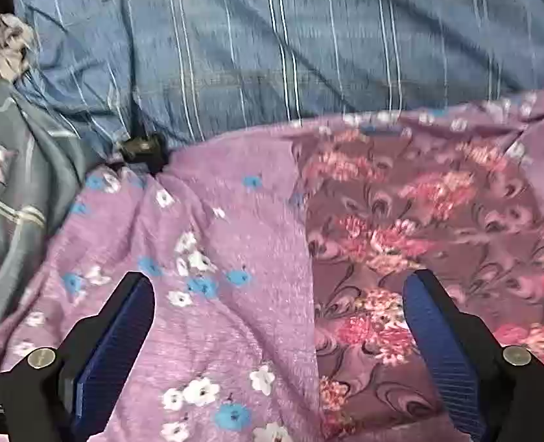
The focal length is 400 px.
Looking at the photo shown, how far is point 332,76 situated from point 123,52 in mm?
311

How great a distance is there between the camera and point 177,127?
1.851 ft

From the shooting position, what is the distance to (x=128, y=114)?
552 millimetres

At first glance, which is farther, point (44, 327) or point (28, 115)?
point (28, 115)

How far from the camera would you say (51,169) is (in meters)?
0.478

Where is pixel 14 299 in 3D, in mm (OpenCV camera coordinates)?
(-260, 88, 343)

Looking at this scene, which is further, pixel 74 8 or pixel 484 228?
pixel 74 8

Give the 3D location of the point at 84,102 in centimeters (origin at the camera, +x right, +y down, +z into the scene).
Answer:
(-29.1, -17.5, 55.1)

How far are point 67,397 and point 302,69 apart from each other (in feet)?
1.698

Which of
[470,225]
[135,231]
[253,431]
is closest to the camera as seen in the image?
[253,431]

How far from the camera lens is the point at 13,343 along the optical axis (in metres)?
0.292

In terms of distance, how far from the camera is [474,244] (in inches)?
11.63

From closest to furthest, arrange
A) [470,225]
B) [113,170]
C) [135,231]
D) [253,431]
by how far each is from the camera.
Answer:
1. [253,431]
2. [470,225]
3. [135,231]
4. [113,170]

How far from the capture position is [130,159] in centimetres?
54.3

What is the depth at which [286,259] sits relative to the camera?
1.201 feet

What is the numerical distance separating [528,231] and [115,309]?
32.7 cm

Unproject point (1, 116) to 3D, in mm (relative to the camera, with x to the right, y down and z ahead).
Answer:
(-409, -143, 489)

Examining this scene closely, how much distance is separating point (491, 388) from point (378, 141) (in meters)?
0.379

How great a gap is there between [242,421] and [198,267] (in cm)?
15.4

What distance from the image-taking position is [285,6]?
1.630 feet

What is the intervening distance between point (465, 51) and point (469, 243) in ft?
1.079

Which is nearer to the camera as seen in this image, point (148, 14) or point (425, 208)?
point (425, 208)

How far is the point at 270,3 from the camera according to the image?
19.56 inches
